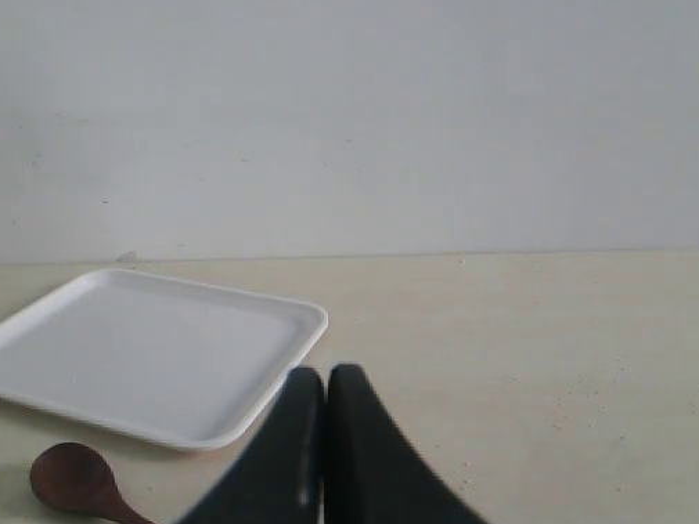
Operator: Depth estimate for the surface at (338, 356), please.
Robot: 54.2 cm
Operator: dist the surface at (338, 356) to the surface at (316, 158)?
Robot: 21.4 cm
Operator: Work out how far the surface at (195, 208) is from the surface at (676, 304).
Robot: 45.6 cm
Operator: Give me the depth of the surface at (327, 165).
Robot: 66.6 cm
